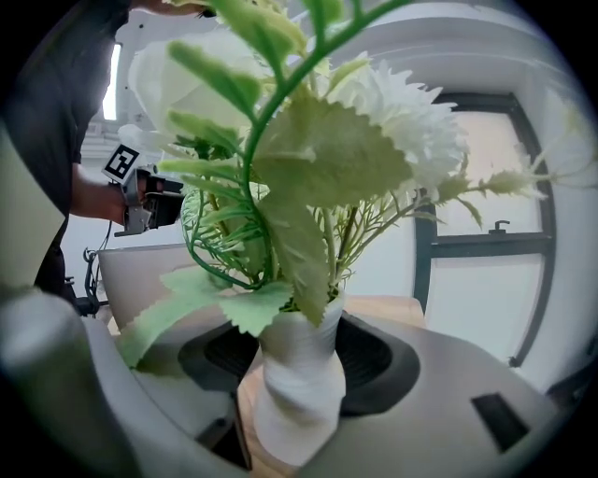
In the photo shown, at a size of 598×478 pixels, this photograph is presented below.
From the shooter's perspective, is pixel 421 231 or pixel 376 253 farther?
pixel 376 253

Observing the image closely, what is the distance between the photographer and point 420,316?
30.9 centimetres

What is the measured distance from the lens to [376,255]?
76.0 centimetres

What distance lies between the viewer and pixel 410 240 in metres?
0.644

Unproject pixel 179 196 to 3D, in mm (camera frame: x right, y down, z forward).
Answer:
(-208, -78, 201)

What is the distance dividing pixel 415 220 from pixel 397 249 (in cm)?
18.8

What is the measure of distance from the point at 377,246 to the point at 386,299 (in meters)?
0.366

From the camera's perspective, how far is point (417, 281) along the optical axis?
1.882ft

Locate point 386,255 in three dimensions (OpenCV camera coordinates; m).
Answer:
(0.501, 0.085, 0.725)

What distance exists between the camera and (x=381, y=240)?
2.425 feet

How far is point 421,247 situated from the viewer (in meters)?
0.557

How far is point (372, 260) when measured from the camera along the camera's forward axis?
30.44 inches

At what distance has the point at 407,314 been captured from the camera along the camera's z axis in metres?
0.339

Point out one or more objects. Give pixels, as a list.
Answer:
- white-wrapped stem (297, 384)

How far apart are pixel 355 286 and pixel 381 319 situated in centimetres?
51.5

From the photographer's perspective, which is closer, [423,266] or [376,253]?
[423,266]

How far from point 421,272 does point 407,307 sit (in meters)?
0.312
